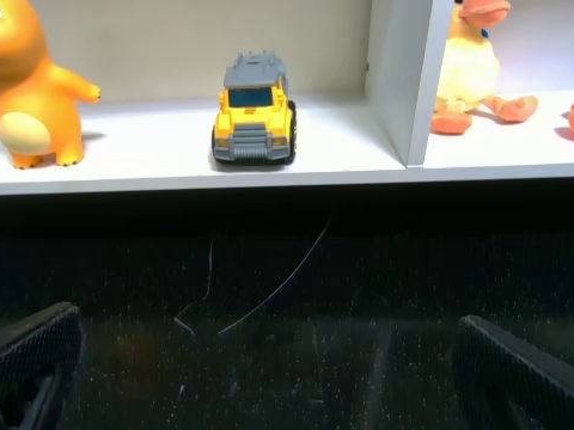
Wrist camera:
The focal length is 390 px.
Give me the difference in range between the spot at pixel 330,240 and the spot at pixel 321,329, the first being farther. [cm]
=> 8.8 cm.
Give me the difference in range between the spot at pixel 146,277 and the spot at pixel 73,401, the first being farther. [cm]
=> 9.8 cm.
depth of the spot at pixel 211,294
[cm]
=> 31.7 cm.
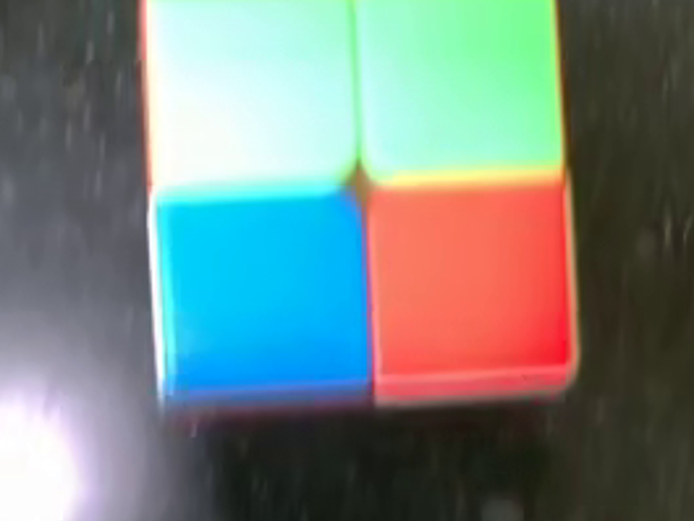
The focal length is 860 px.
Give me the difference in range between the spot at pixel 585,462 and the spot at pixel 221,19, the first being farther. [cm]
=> 4.6 cm.
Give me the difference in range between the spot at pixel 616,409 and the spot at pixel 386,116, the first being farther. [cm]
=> 4.8 cm.
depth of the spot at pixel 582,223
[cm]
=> 15.4 cm.
